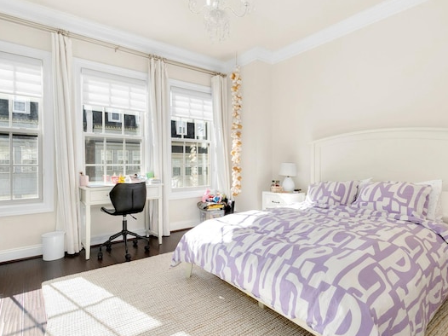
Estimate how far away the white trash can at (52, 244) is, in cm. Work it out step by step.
Endpoints: (52, 231), (52, 260)
Actual size ≈ 34.7 cm
Apparent size = 260 − 231 = 29 px
Focal length ≈ 260 px
Depth = focal length × actual size / apparent size = 260 × 34.7 / 29 = 311.1 cm
